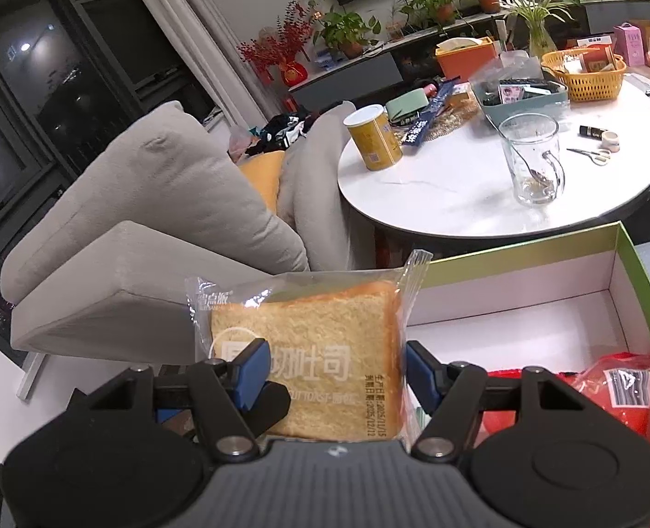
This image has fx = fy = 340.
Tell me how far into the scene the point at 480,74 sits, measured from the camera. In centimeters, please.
59.3cm
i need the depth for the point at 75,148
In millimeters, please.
1109mm
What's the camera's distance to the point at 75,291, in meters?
0.309m
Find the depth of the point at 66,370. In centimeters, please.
79.9cm
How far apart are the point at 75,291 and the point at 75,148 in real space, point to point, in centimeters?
123.4cm
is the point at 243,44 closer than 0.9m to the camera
no
